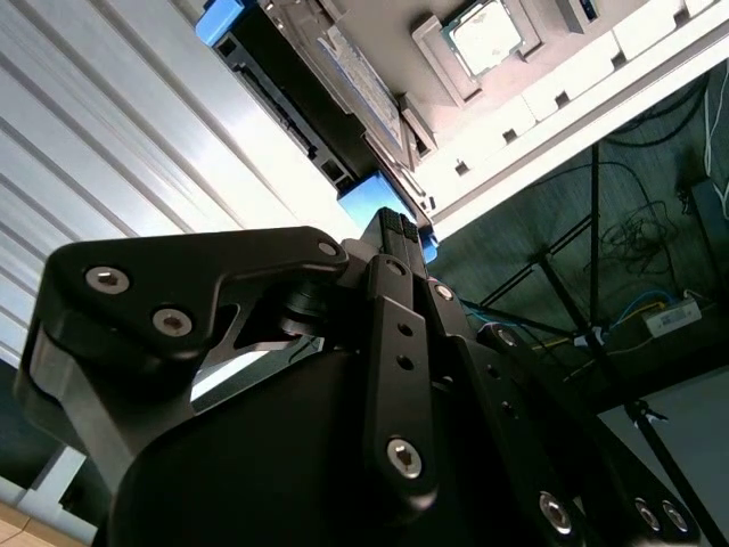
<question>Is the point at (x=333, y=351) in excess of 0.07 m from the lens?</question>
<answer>yes</answer>
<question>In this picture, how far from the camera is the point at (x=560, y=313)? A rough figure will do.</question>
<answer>roughly 1.40 m</answer>
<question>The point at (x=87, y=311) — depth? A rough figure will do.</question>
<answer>roughly 0.07 m</answer>
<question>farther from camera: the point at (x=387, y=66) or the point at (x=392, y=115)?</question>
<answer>the point at (x=387, y=66)</answer>
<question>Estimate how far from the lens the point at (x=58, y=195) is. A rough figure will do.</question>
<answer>roughly 0.35 m</answer>
